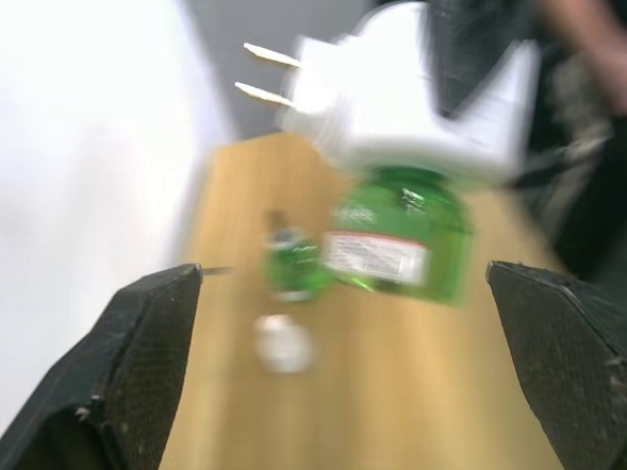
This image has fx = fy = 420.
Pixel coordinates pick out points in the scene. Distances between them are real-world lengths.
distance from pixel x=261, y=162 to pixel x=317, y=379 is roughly 27.9 cm
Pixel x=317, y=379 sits 26.6 cm from the camera.
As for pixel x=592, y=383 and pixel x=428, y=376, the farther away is pixel x=428, y=376.
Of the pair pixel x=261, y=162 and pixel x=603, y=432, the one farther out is pixel x=261, y=162.
